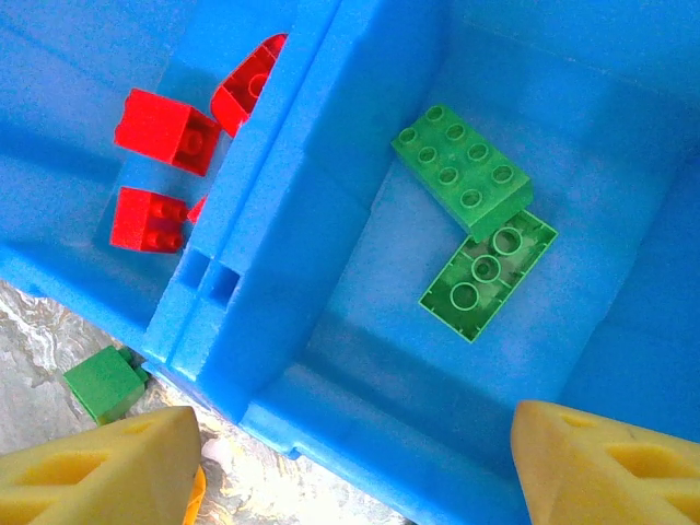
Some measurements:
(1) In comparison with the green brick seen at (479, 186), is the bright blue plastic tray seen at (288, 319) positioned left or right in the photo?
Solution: left
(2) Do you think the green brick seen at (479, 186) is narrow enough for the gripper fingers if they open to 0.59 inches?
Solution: No
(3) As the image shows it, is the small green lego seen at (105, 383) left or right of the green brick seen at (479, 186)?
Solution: left
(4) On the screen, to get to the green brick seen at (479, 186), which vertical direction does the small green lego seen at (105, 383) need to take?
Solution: up
